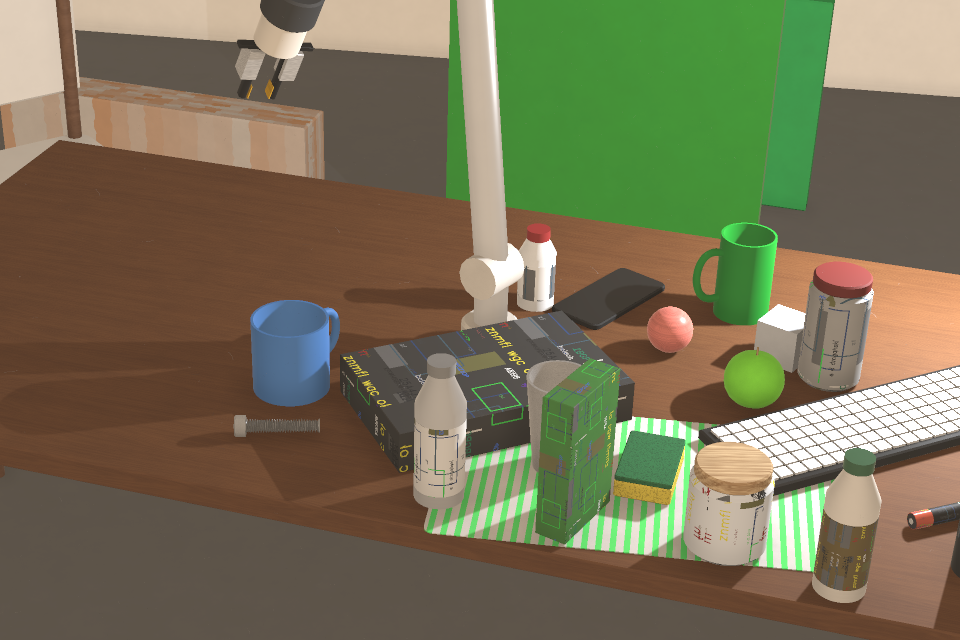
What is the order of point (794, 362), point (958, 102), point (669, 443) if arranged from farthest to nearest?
1. point (958, 102)
2. point (794, 362)
3. point (669, 443)

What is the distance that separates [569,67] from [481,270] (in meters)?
1.625

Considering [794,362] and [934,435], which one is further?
[794,362]

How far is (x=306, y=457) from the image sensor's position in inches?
73.49

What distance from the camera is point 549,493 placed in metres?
1.720

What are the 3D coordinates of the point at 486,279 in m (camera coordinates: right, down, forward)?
(0.008, -0.048, 2.018)

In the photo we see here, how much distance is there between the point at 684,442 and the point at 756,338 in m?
0.261

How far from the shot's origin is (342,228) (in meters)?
2.371

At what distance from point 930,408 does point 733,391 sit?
0.752ft

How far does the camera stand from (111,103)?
3.992m

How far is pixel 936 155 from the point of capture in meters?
4.616

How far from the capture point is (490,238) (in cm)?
200.7

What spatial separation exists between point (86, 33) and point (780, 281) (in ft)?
11.526

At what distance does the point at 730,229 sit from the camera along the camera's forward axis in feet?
7.087

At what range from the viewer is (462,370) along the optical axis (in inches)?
76.29

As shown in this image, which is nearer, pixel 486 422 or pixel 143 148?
pixel 486 422

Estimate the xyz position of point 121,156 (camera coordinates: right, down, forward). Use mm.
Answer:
(-544, -248, 2566)
